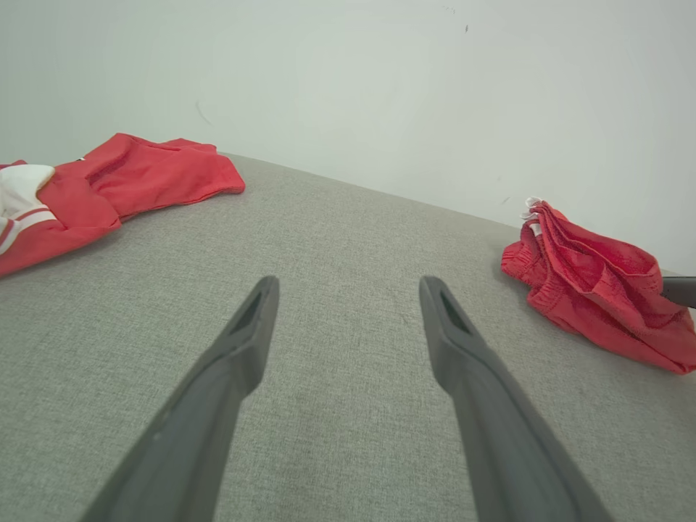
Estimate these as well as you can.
(1) I'm wondering how far the garment at (591, 290) is from pixel (618, 382). Round it.
Solution: approx. 7 cm
(2) I'm wondering how far pixel (86, 254) is from pixel (283, 494). Round it.
Solution: approx. 22 cm
(3) I'm wondering how far pixel (541, 349) is from pixel (541, 185). Round it.
Solution: approx. 46 cm
(4) I'm wondering how far pixel (243, 222) is from pixel (375, 277). Round it.
Solution: approx. 13 cm
(5) Which is further off, pixel (541, 185) or pixel (86, 254)?
Solution: pixel (541, 185)
(6) If you measured from the camera, would pixel (283, 494) or the garment at (591, 290) be closer?
Solution: pixel (283, 494)
(7) Range to pixel (243, 222)? Round it.
Solution: approx. 32 cm
(8) Where along the depth axis is pixel (375, 277), counting from the camera? Round it.
Solution: approx. 29 cm
